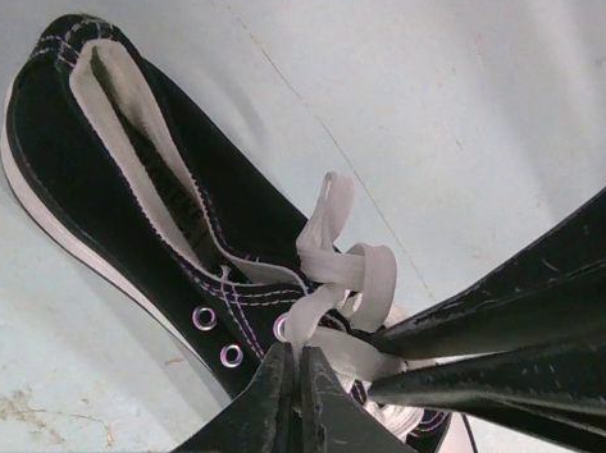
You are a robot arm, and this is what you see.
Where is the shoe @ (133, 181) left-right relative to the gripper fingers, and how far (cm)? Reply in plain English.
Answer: To be in line with the shoe @ (133, 181), the fingertips should slide 4.3 cm left.
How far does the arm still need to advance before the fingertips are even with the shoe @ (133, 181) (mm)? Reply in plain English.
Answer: The forward distance from the fingertips along the tool axis to the shoe @ (133, 181) is 34 mm.
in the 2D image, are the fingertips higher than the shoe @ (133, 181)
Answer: No.
